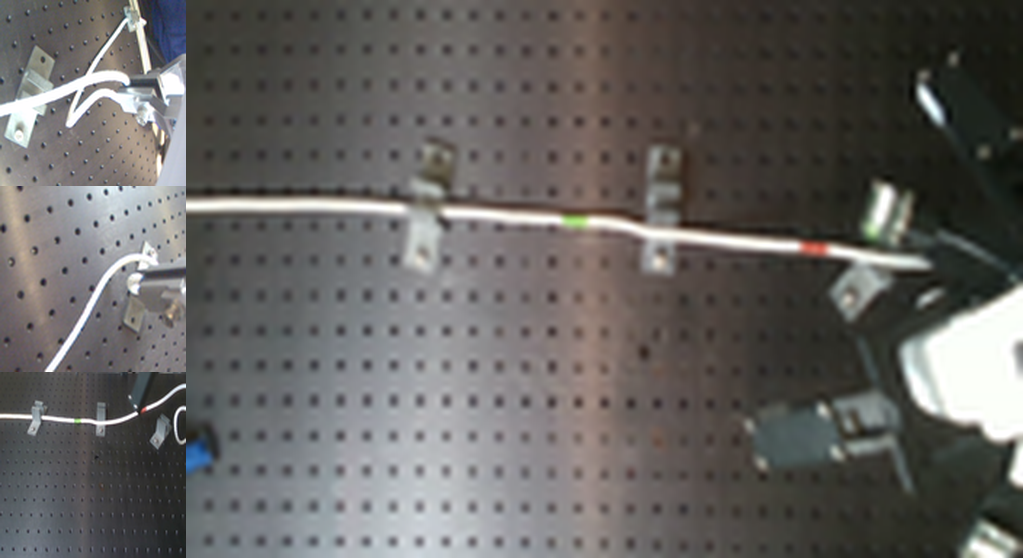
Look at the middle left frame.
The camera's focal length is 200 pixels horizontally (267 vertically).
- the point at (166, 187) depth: 29 centimeters
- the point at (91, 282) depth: 22 centimeters
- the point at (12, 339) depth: 17 centimeters
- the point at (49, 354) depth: 19 centimeters
